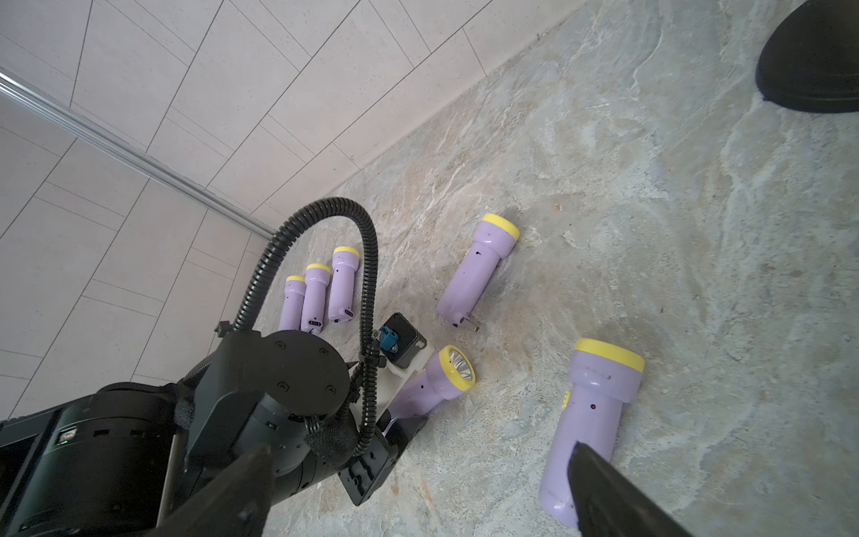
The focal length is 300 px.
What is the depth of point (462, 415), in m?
0.314
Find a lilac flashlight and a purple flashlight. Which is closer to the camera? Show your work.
Lilac flashlight: pixel (604, 372), depth ≈ 21.1 cm
Purple flashlight: pixel (344, 263), depth ≈ 51.7 cm
Compare the depths: 21.1 < 51.7
Closer: lilac flashlight
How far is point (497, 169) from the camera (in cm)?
41.2
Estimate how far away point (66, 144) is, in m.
0.643
